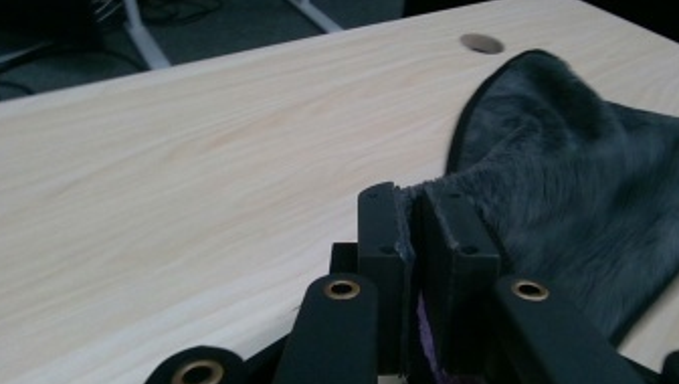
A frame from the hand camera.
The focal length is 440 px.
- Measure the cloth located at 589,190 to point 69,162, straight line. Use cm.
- 33.9 cm
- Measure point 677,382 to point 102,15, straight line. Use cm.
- 224.1 cm
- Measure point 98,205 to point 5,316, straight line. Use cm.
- 7.5 cm
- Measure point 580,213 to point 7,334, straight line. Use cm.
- 31.3 cm
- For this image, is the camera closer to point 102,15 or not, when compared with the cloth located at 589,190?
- nope
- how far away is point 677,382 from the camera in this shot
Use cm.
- 5.2 cm
